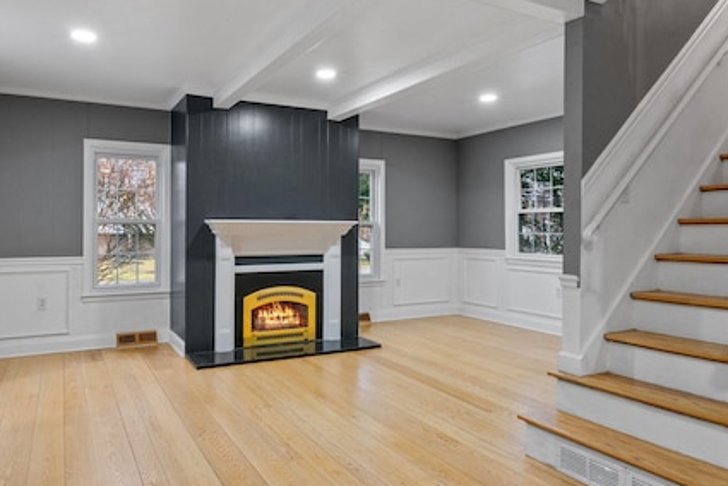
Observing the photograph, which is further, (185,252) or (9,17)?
(185,252)

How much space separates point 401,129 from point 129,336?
13.9 feet

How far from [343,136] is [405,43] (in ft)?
6.77

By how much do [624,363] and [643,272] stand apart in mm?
569

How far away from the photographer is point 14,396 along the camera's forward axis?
368cm

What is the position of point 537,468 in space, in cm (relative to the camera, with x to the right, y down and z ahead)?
(87, 114, 274)

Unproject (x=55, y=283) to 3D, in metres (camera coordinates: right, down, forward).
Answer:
(-3.05, 0.40, 4.95)

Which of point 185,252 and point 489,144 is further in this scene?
point 489,144

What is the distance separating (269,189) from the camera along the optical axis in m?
5.29

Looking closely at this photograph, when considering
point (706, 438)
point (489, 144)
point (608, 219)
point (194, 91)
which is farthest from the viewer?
point (489, 144)

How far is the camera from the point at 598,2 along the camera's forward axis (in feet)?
9.51

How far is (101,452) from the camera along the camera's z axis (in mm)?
2783

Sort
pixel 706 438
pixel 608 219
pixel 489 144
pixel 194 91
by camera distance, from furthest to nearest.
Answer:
pixel 489 144
pixel 194 91
pixel 608 219
pixel 706 438

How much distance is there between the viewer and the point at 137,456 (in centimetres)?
276

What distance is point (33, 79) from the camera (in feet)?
14.4

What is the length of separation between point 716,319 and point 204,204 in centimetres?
402

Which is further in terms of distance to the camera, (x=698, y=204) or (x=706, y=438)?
(x=698, y=204)

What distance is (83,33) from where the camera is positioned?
11.1 feet

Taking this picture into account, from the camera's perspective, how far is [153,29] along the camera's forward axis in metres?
3.36

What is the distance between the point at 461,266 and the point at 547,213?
4.97 ft

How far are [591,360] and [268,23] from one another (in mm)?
2752

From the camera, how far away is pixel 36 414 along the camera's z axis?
10.9ft

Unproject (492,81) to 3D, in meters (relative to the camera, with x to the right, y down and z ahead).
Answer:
(1.15, -1.48, 4.83)
